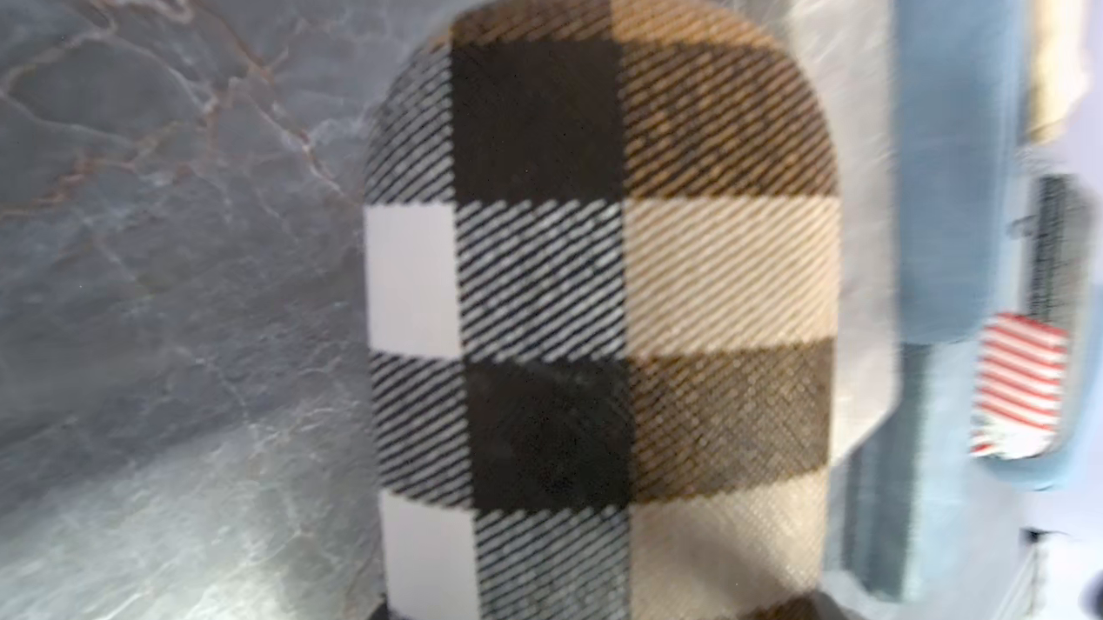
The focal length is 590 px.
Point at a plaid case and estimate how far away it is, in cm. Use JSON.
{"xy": [606, 206], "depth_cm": 6.5}
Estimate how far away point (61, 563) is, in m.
0.103
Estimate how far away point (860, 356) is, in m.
0.215
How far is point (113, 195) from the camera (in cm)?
10.2
